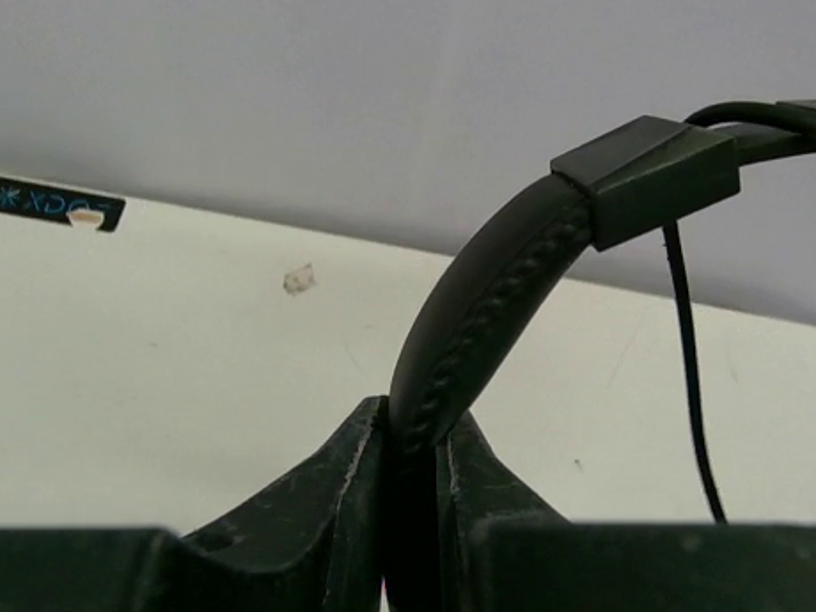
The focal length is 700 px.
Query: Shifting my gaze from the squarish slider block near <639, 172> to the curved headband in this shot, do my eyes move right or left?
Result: left
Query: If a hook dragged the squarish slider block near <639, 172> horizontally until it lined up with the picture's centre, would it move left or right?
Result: left
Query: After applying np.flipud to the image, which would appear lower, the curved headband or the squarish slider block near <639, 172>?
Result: the squarish slider block
